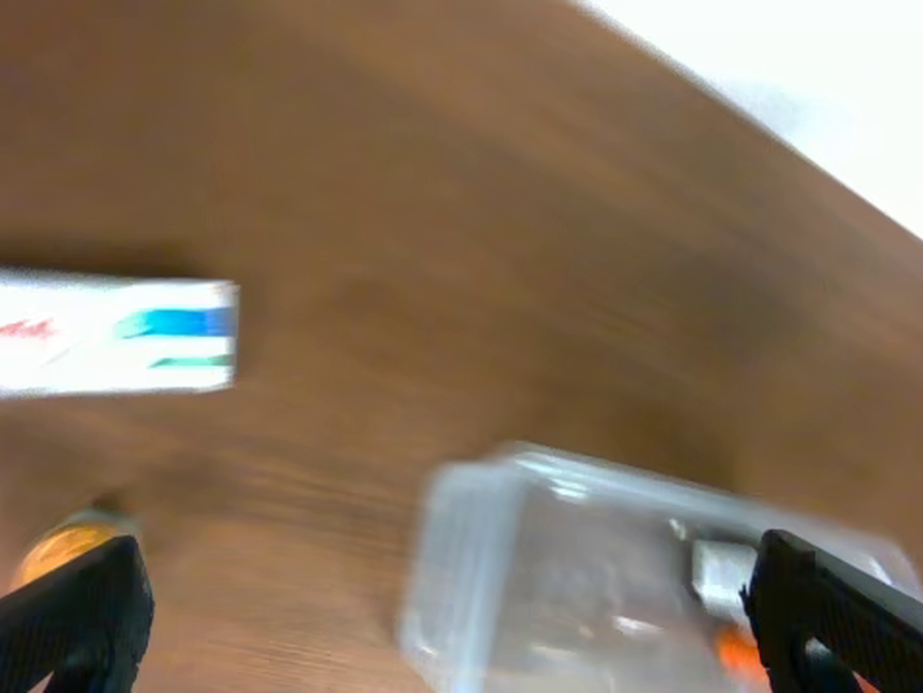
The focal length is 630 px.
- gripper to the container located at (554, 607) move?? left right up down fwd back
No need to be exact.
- right: 6 centimeters, then down: 25 centimeters, then forward: 21 centimeters
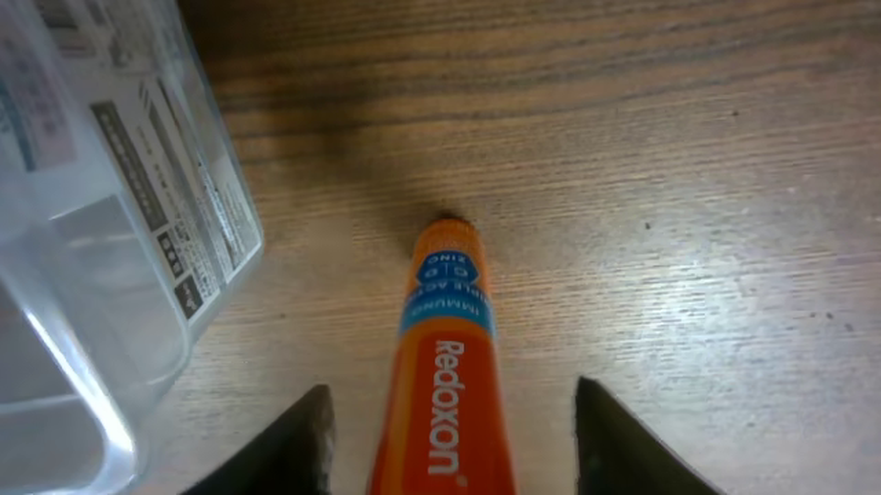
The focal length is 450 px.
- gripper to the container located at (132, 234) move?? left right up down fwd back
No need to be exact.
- left: 7 centimeters, then up: 3 centimeters, then forward: 2 centimeters
